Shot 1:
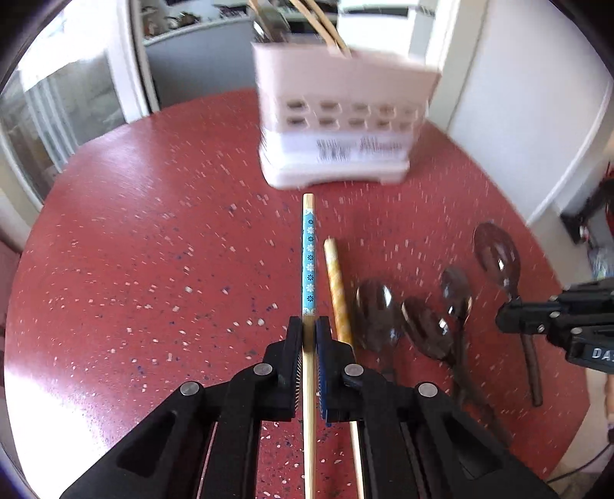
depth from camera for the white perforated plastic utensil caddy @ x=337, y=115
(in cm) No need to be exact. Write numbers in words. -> sixteen centimetres
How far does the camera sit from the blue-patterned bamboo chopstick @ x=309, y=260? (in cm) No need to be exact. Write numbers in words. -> fourteen centimetres
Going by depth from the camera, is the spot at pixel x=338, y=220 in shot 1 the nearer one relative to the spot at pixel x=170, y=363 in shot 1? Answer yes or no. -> no
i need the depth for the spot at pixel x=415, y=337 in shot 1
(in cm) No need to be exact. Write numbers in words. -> fourteen centimetres
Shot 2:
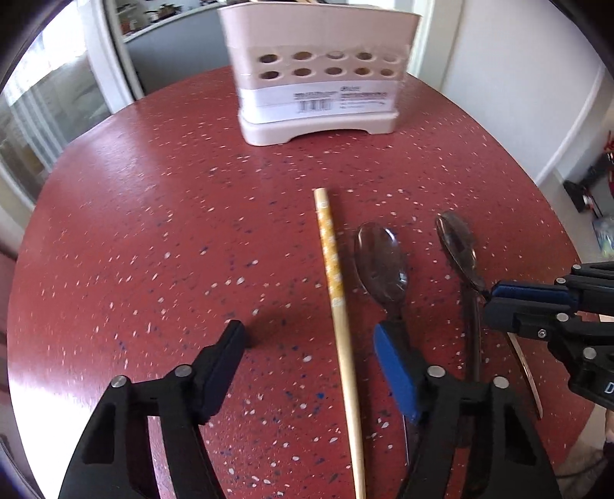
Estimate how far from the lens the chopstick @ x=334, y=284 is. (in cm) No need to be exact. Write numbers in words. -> thirteen centimetres
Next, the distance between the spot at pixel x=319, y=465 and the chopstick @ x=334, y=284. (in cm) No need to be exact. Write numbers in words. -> ten centimetres
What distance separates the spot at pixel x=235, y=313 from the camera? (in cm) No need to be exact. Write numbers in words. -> thirteen centimetres
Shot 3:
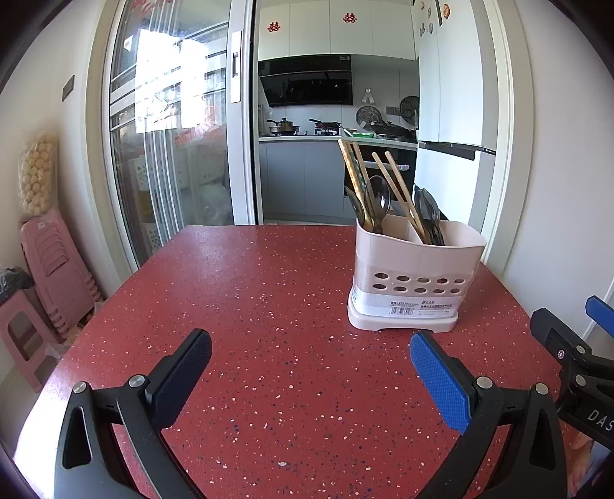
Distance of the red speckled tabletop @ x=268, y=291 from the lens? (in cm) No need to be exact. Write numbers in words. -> thirty-six centimetres
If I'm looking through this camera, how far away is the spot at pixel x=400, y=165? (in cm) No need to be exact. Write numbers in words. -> one hundred sixty-six centimetres
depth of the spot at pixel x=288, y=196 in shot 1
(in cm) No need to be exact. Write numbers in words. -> twenty-one centimetres
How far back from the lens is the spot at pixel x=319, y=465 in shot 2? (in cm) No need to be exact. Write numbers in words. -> nine centimetres
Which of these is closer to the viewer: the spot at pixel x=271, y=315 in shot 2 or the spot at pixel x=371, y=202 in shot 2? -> the spot at pixel x=271, y=315 in shot 2
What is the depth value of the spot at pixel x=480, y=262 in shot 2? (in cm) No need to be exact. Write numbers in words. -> fourteen centimetres
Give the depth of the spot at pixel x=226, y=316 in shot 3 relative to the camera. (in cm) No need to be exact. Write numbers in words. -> thirty-one centimetres
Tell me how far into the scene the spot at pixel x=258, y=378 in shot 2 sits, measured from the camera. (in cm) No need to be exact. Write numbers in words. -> eleven centimetres
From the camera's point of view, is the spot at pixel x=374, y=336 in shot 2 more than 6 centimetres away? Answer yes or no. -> yes
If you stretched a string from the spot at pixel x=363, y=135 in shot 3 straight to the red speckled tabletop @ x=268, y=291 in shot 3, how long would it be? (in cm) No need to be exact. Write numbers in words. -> one hundred eighty-three centimetres
